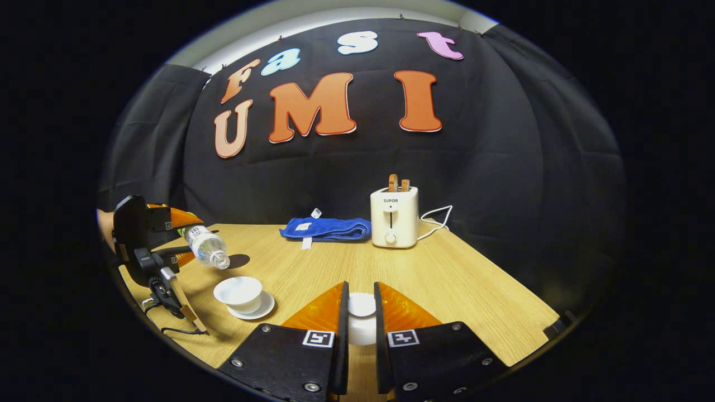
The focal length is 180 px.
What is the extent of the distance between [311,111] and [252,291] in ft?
2.280

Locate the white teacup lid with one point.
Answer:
(362, 304)

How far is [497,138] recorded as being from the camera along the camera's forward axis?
47.4cm

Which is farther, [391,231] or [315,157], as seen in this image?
[315,157]

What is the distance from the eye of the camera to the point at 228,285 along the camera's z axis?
0.661 ft

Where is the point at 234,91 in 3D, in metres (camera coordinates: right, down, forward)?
(-0.701, -0.729, 0.612)

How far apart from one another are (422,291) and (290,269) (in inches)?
11.52

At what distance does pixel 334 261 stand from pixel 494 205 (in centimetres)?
61.5

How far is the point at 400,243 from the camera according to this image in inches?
17.81

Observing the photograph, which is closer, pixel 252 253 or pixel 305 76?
pixel 252 253

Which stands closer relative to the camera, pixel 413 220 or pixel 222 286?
pixel 222 286

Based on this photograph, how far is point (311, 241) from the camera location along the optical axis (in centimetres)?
55.0

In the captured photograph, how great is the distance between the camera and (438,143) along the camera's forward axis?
0.559m

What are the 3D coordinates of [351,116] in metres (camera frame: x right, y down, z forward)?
(-0.027, -0.372, 0.586)

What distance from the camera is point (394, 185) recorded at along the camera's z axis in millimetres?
526

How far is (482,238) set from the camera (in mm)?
581

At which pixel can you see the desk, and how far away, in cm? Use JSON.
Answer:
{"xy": [447, 285], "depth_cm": 26.9}

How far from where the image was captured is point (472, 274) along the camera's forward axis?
0.921ft

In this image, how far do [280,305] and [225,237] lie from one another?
548 millimetres
